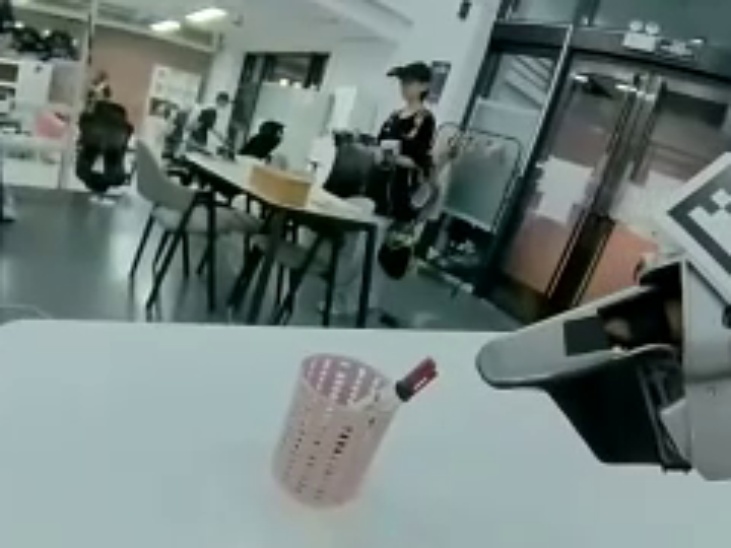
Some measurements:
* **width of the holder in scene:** 0.071 m
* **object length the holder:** 0.128 m
